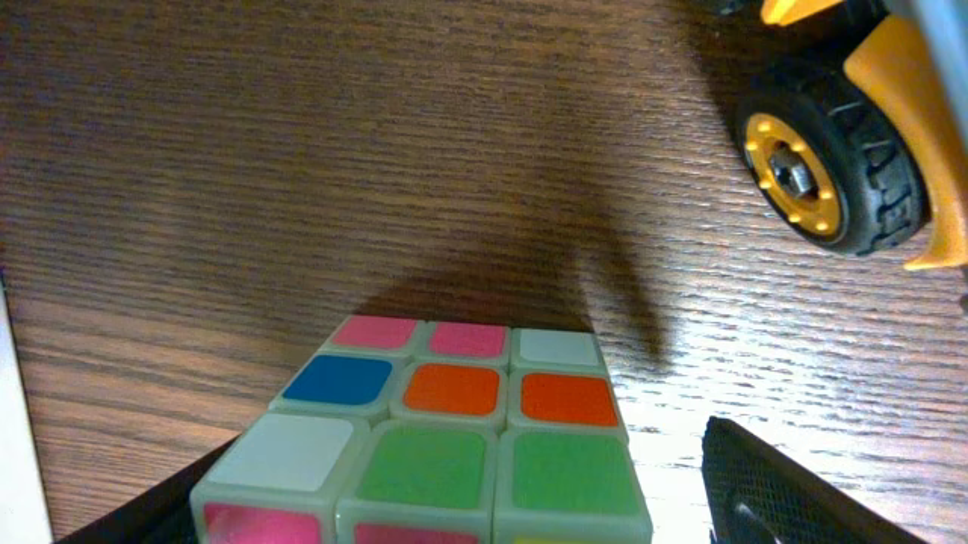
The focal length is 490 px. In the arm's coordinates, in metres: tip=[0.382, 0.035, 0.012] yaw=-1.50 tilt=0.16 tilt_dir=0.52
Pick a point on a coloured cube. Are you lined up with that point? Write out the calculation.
Coloured cube: at (266, 491)
Where the gripper would land: (485, 391)
Offset right in the image ≈ -0.023 m
Offset up in the image ≈ 0.017 m, ignoring height (the point only appears below the landing spot because of the viewpoint)
Image right, in the arm's axes = (cos(yaw), sin(yaw)) = (cos(-1.50), sin(-1.50)) = (0.071, -0.997)
Image up, in the arm's axes = (-sin(yaw), cos(yaw)) = (0.997, 0.071)
Move = offset right × image right + offset up × image up = -0.023 × (0.071, -0.997) + 0.017 × (0.997, 0.071) = (0.015, 0.024) m
New position = tip + move = (0.382, 0.035) + (0.015, 0.024) = (0.397, 0.059) m
Length of the move = √(0.015² + 0.024²) = 0.028 m
Lined up (within 0.02 m)? 0.028 ≥ 0.02, so no
